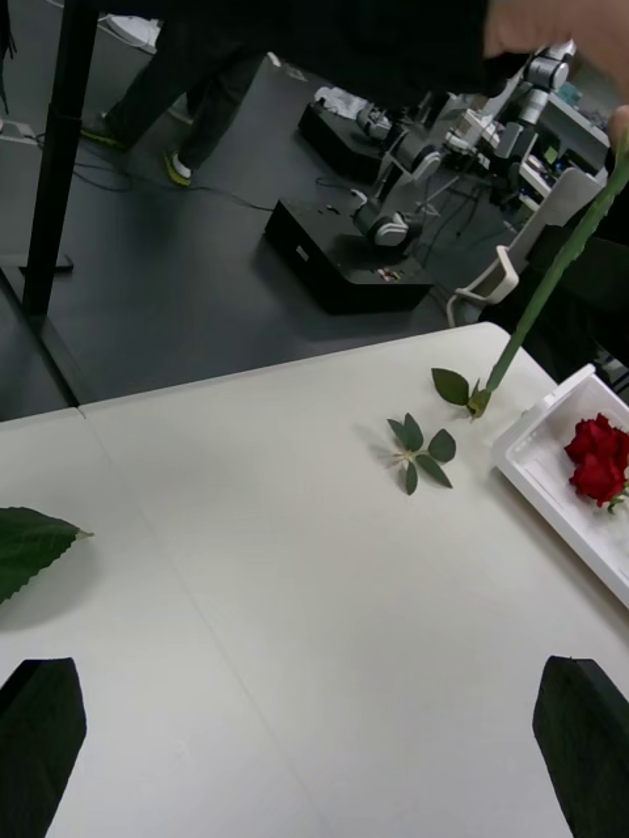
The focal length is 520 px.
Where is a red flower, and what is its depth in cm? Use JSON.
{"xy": [602, 458], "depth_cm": 74.9}
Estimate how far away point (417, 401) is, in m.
0.730
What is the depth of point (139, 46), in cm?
313.7
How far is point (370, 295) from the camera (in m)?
2.285
